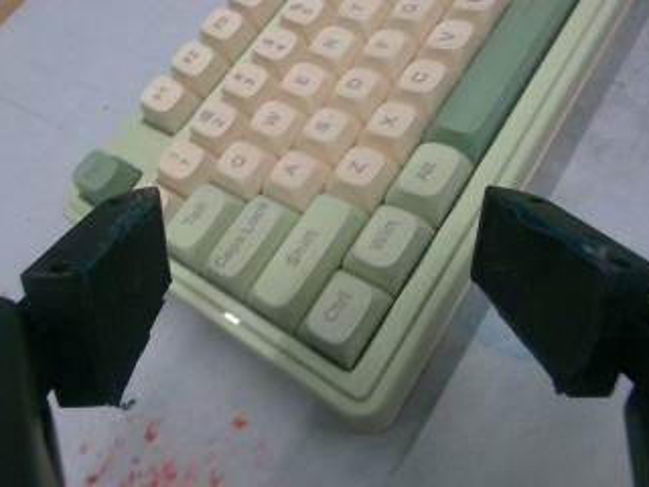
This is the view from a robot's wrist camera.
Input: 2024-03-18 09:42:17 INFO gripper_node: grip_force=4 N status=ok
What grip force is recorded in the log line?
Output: The recorded grip force is 4 N.
Input: Of the keyboard near (325,112) and pixel (625,274), which lies nearer to the camera?
Output: pixel (625,274)
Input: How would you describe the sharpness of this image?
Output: Slightly soft and blurry.
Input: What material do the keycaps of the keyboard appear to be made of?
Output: The keycaps appear to be made of plastic.
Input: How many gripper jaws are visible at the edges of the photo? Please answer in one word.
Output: Two
